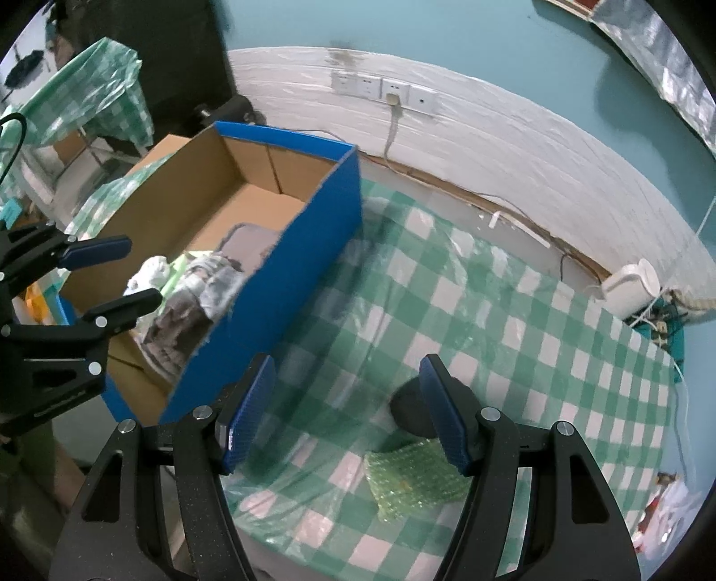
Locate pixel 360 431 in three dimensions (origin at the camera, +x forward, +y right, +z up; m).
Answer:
(0.225, 0.013, -0.127)

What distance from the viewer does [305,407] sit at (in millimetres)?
227

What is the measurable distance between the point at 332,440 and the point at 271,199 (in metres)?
0.31

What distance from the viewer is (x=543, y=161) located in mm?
552

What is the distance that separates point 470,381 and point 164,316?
11.26 inches

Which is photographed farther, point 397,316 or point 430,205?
point 430,205

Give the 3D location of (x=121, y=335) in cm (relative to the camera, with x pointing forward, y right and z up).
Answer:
(26.8, -29.2, -6.1)

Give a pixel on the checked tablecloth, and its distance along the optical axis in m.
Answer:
(492, 322), 0.272 m

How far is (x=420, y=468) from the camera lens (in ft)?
0.67

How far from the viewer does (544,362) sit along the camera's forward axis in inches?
9.88

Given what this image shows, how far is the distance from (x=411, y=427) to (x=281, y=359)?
13.2 centimetres

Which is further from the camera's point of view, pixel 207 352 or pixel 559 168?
pixel 559 168

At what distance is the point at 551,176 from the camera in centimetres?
56.9

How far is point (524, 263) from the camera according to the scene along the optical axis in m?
0.28

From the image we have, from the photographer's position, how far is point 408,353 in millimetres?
258

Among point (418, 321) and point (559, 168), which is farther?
point (559, 168)

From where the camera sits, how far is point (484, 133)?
600 millimetres

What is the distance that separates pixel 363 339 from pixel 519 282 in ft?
0.65

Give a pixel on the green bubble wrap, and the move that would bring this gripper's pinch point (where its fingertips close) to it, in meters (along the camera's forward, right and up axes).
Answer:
[416,478], offset (0.070, 0.062, -0.133)
